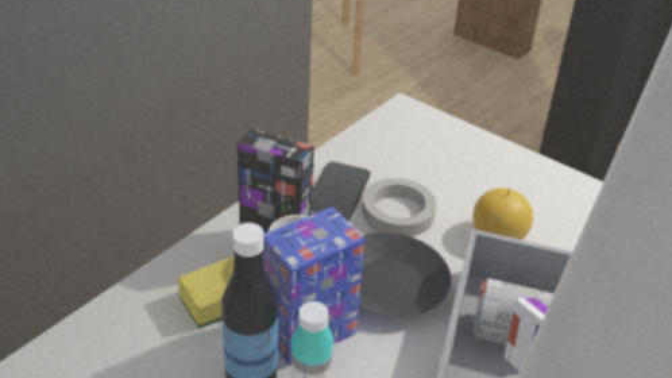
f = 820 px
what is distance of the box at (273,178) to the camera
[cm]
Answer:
Close to 104.6cm.
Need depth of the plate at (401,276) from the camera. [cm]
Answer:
The depth is 110.4cm.
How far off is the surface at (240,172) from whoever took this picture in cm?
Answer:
I'd estimate 106.1cm.
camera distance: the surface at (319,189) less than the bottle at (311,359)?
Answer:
nope
